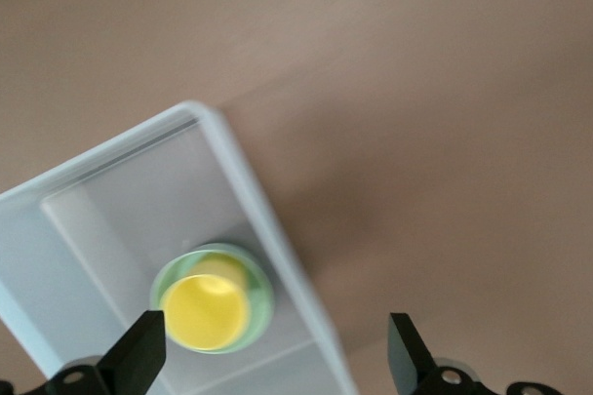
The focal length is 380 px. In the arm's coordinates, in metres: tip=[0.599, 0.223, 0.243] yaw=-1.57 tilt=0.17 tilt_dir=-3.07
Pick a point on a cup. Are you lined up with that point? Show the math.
Cup: pixel (207, 312)
Where the gripper would land: (289, 176)
Offset right in the image ~ -0.075 m
Offset up in the image ~ -0.099 m
Image right, in the arm's axes = (cos(yaw), sin(yaw)) = (cos(-1.57), sin(-1.57)) = (0.001, -1.000)
Image up, in the arm's axes = (-sin(yaw), cos(yaw)) = (1.000, 0.001)
Move = offset right * image right + offset up * image up = -0.075 * (0.001, -1.000) + (-0.099) * (1.000, 0.001) = (-0.099, 0.075) m
New position = tip + move = (0.599, 0.223) + (-0.099, 0.075) = (0.500, 0.298) m
Length of the move = sqrt((-0.099)**2 + 0.075**2) = 0.124 m
Lined up (within 0.02 m)? 0.124 >= 0.02, so no
